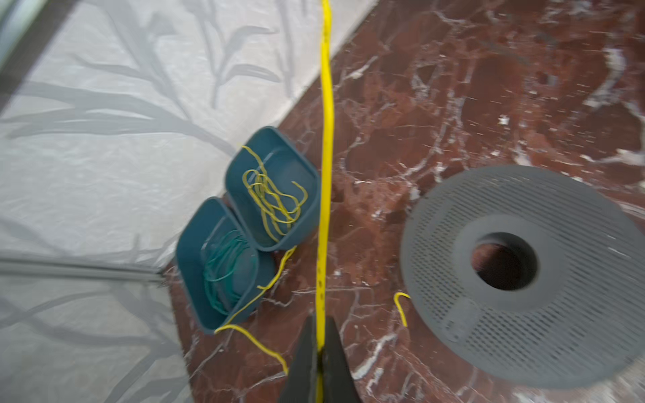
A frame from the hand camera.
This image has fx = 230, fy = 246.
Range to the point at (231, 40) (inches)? The point at (231, 40) sits about 17.9 inches away.
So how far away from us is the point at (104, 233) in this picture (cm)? Depth: 51.1 centimeters.
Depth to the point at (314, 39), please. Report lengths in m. 0.548 meters from the camera.
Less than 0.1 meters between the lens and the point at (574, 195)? No
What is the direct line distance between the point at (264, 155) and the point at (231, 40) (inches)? 8.7 inches
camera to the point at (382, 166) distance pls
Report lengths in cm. Depth: 40.1 centimeters.
